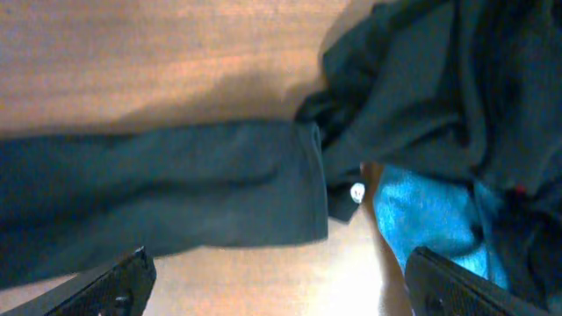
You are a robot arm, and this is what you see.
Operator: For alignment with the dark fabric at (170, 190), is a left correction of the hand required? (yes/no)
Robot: Yes.
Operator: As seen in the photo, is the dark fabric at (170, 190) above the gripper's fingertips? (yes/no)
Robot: Yes.
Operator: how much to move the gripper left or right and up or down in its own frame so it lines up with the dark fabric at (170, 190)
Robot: Left by 0.109 m, down by 0.077 m.
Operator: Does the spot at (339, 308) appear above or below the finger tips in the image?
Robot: Below.
